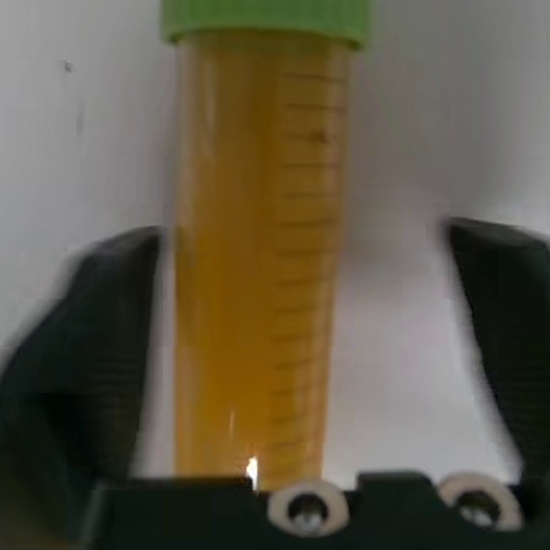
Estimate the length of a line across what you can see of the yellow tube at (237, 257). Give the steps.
Actual size ≈ 2.7 cm
Edges: (177, 254), (336, 263)
Apparent size = √((336 - 177)² + (263 - 254)²) = 159 px
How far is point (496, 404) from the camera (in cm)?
8.9
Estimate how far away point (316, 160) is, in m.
0.092
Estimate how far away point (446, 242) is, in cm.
10.0
